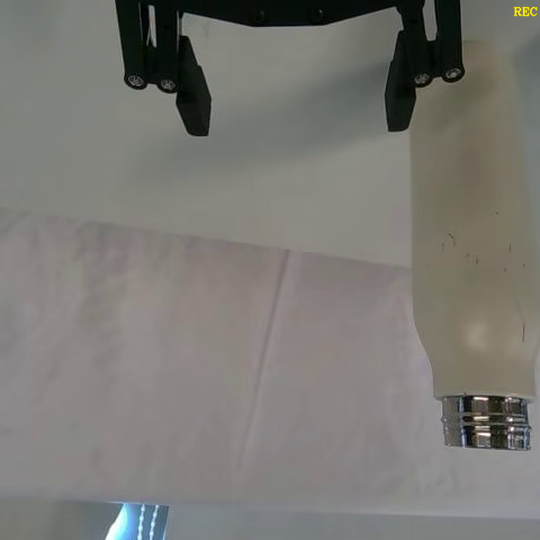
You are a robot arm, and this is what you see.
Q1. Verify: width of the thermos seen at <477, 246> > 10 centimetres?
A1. Nope

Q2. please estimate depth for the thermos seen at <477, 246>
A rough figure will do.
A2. 21 centimetres

